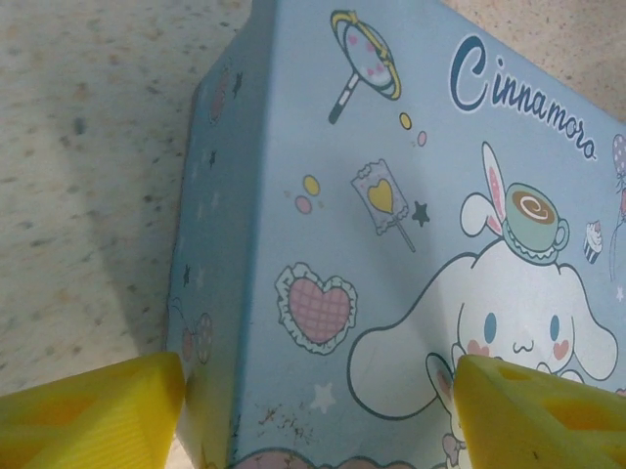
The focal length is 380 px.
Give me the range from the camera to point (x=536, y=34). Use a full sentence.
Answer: The photo places point (x=536, y=34) at a depth of 10.6 in.
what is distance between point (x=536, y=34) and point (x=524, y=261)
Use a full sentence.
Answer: Point (x=536, y=34) and point (x=524, y=261) sit about 9.3 in from each other.
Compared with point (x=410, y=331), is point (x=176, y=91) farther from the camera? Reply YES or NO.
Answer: YES
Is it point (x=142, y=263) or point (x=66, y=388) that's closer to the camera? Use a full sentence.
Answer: In the comparison between point (x=142, y=263) and point (x=66, y=388), the closer to the camera is point (x=66, y=388).
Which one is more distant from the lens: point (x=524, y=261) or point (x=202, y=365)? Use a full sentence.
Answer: Measured from the camera, the farther of point (x=524, y=261) and point (x=202, y=365) is point (x=524, y=261).
